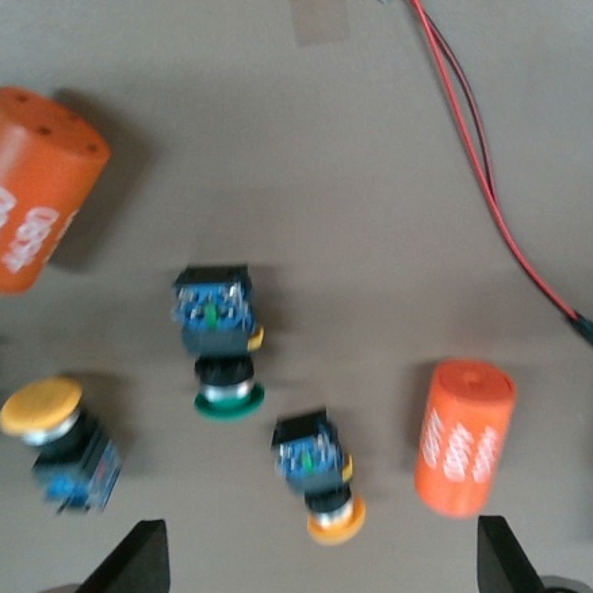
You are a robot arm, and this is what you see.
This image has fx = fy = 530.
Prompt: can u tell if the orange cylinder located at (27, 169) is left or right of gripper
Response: left

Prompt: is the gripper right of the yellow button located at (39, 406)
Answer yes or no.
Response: Yes.

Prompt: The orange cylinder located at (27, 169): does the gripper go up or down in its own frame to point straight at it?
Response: up

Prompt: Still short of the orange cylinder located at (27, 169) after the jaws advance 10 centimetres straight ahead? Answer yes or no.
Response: No.

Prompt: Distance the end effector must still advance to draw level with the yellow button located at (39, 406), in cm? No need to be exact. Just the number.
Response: 12

